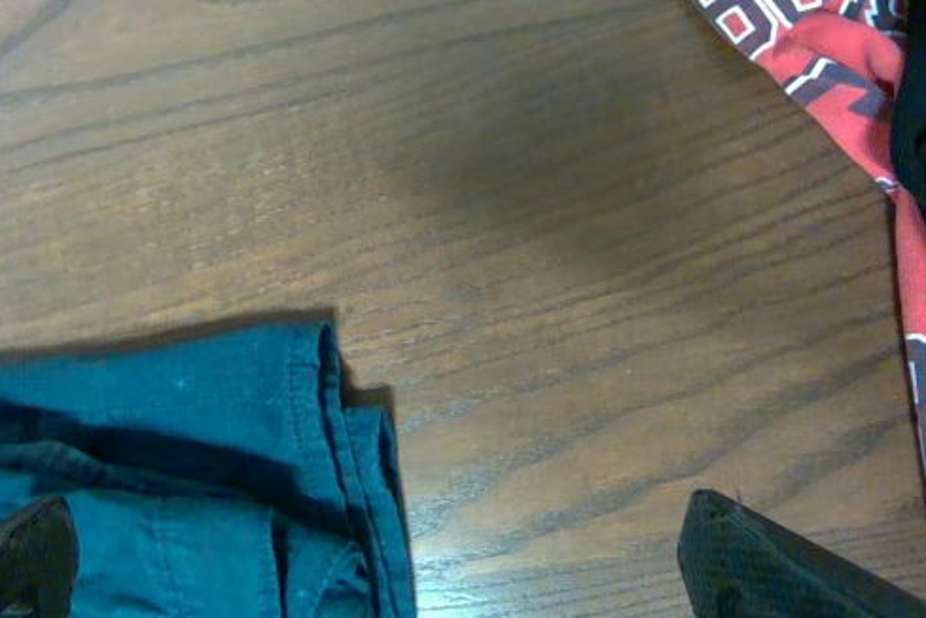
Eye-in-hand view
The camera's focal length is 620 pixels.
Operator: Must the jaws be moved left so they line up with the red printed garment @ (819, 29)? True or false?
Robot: false
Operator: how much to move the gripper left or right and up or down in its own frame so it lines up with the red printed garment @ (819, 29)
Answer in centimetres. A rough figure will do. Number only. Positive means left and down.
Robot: [-14, -7]
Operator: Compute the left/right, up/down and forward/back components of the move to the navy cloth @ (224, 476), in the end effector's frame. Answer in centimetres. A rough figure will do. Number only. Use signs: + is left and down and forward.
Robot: [6, 8, 12]
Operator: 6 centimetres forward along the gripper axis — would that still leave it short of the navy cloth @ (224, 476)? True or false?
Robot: true
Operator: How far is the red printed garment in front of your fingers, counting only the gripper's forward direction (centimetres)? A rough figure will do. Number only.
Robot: 15
